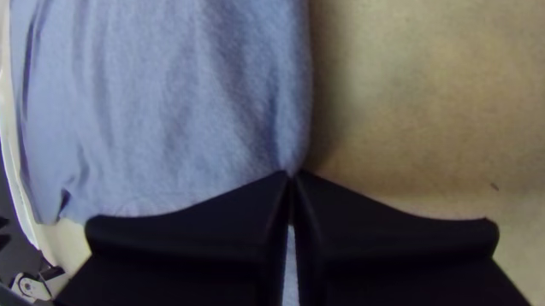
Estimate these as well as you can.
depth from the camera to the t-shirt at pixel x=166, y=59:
13.4 cm
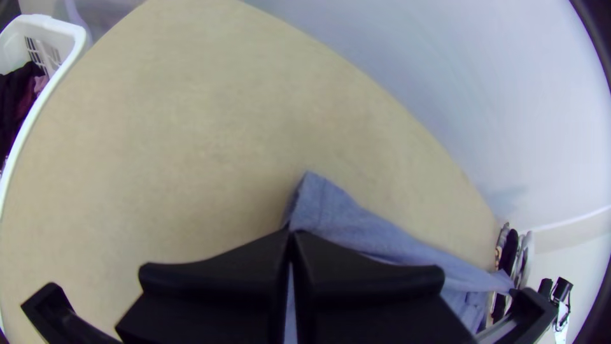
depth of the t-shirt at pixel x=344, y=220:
19.0 cm
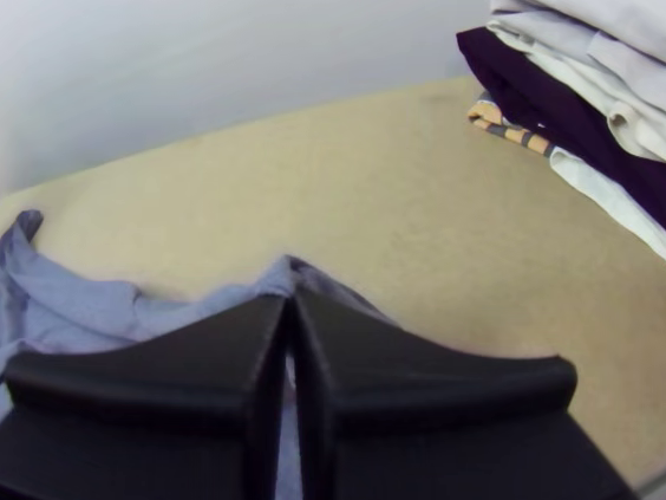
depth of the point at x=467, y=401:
4.1 cm
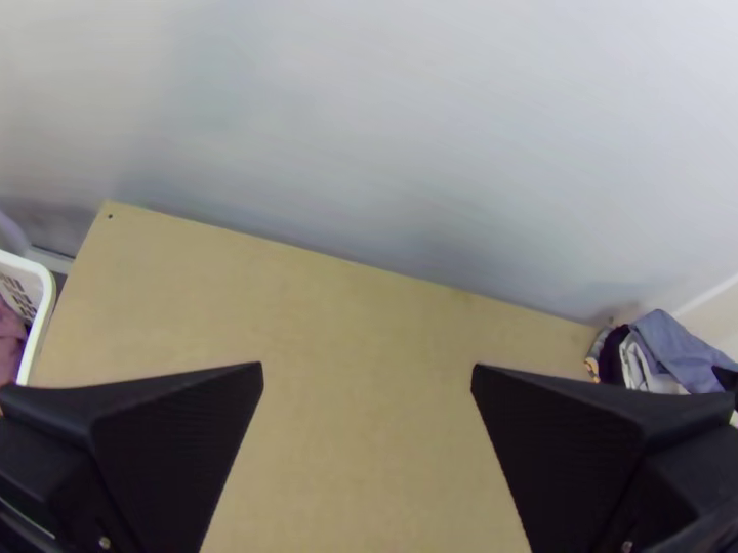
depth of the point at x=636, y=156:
40.6 cm
